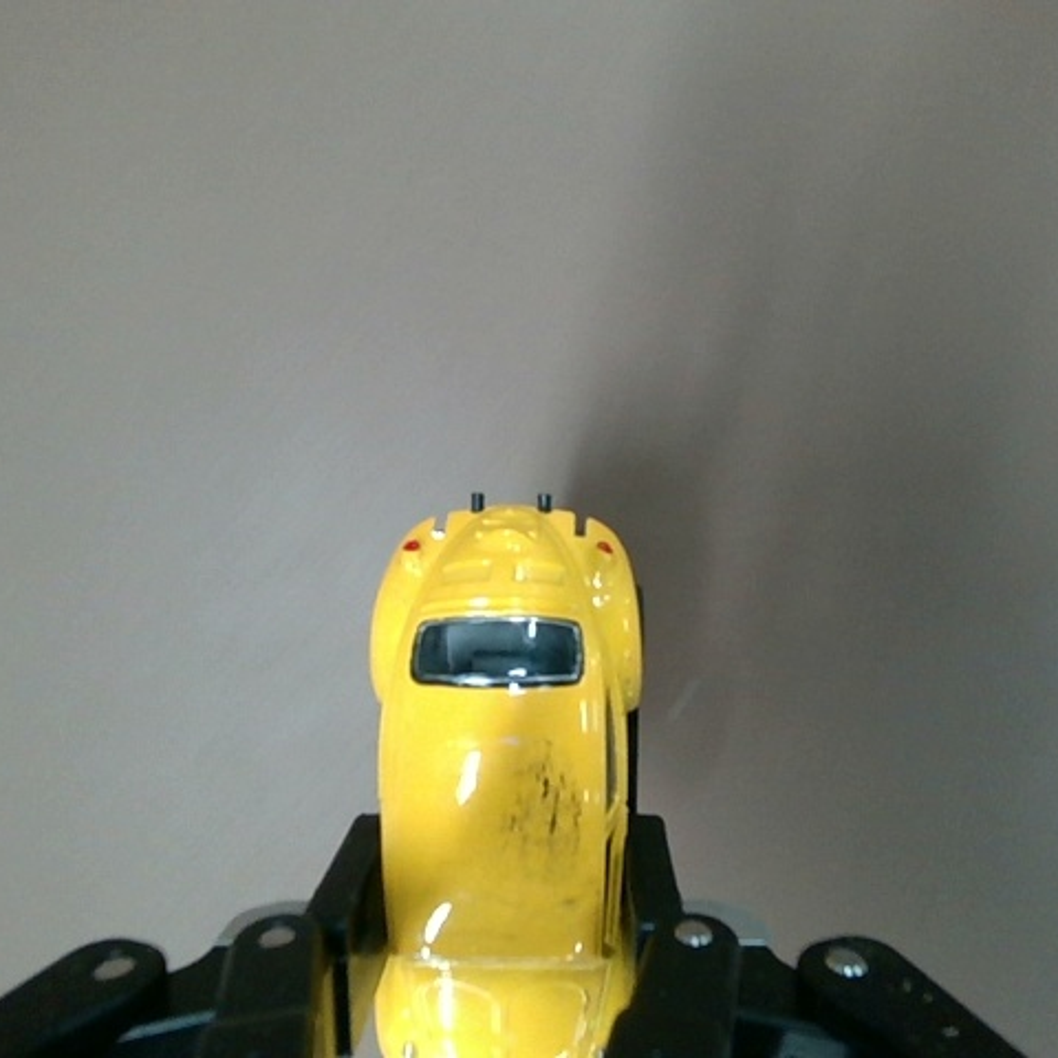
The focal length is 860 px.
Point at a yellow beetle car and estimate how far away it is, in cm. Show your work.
Pixel: (505, 618)
Edges: (380, 775), (627, 775)
Apparent size = 627 - 380 = 247 px
Real size ~ 4.0 cm
Depth = focal length * real size / apparent size = 860 * 4.0 / 247 = 13.9 cm
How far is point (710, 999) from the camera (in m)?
0.100
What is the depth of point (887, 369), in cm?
25.9
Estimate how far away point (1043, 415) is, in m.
0.261
